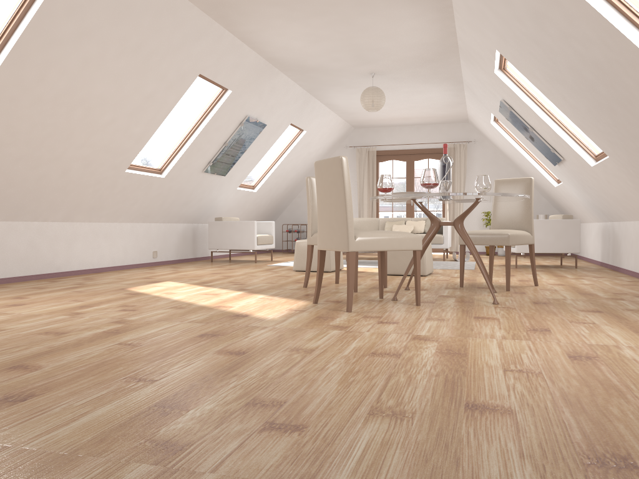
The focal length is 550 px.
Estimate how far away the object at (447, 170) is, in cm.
429.3
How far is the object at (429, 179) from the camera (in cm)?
394.3
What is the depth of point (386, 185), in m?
4.322
